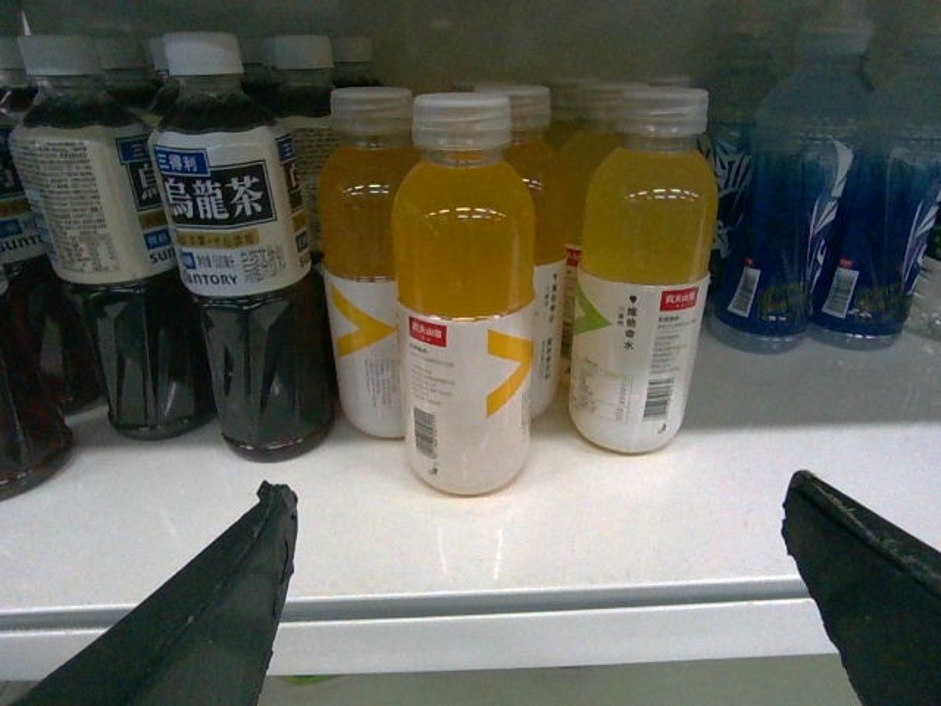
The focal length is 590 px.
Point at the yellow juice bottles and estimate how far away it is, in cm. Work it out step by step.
Pixel: (463, 296)
Opposite edges: (463, 93), (463, 494)
Span in pixels = 494 - 93 = 401 px
Real span ~ 18.1 cm
Depth = focal length * real span / span in pixels = 590 * 18.1 / 401 = 26.6 cm
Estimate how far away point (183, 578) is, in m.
0.075
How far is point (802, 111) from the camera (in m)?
0.404
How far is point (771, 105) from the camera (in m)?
0.417
